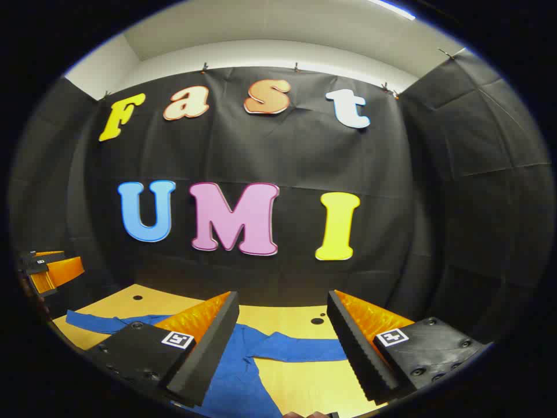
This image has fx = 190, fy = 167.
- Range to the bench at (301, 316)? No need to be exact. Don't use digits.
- sixty-six centimetres
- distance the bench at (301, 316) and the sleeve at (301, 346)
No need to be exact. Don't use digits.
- twenty-two centimetres
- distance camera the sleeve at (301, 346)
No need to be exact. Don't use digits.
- forty-four centimetres
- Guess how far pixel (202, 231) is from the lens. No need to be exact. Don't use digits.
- seventy centimetres
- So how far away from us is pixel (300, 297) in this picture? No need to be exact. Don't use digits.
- seventy-five centimetres
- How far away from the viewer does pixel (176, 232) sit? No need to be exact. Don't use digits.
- seventy-one centimetres
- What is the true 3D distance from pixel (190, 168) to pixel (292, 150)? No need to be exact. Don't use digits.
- forty-three centimetres
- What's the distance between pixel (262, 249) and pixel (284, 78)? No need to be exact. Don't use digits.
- ninety-two centimetres
